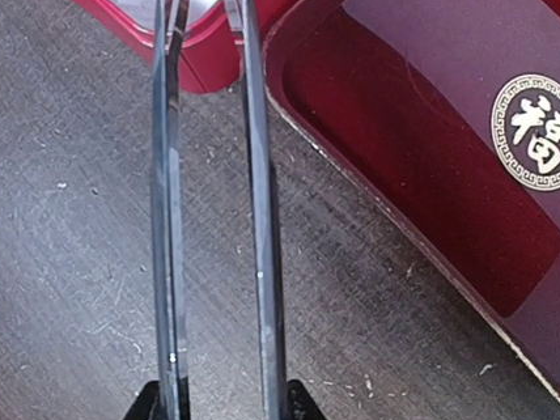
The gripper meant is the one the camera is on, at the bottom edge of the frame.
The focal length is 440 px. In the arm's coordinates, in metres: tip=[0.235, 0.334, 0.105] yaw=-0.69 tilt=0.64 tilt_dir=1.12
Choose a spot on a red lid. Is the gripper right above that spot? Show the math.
Red lid: pixel (459, 79)
Going straight down, the gripper lands at: (223, 398)
Offset right in the image: about 0.097 m
Offset up in the image: about 0.107 m
Image right, in the arm's axes = (cos(yaw), sin(yaw)) = (cos(-0.69), sin(-0.69)) = (0.771, -0.637)
Image up, in the arm's axes = (-sin(yaw), cos(yaw)) = (0.637, 0.771)
Move = offset right * image right + offset up * image up = 0.097 * (0.771, -0.637) + 0.107 * (0.637, 0.771) = (0.143, 0.021) m
New position = tip + move = (0.235, 0.334) + (0.143, 0.021) = (0.378, 0.355) m
Distance to move = sqrt(0.143^2 + 0.021^2) = 0.145 m
Lined up (within 0.02 m)? 0.145 >= 0.02, so no
